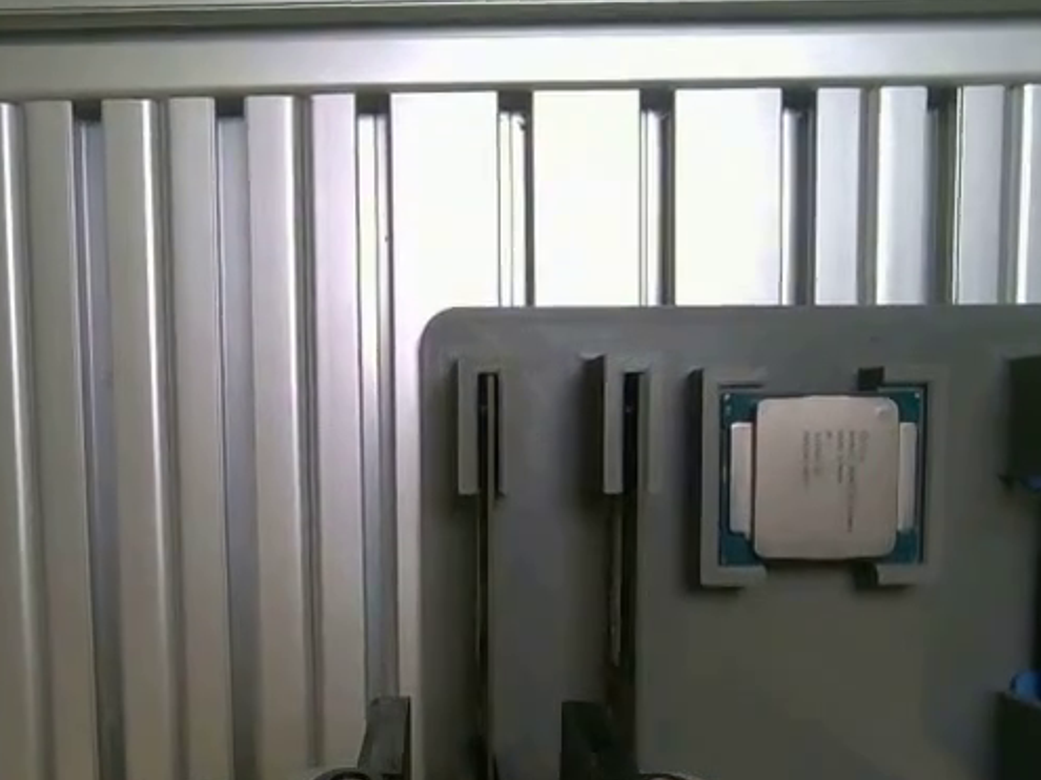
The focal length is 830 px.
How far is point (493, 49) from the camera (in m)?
0.231
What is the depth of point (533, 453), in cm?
22.8
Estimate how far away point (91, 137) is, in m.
0.236
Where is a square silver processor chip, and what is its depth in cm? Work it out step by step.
Pixel: (827, 450)
Endpoints: (826, 396), (826, 558)
Apparent span = 558 - 396 = 162 px
Actual span ≈ 4.2 cm
Depth = focal length × actual span / apparent span = 830 × 4.2 / 162 = 21.5 cm
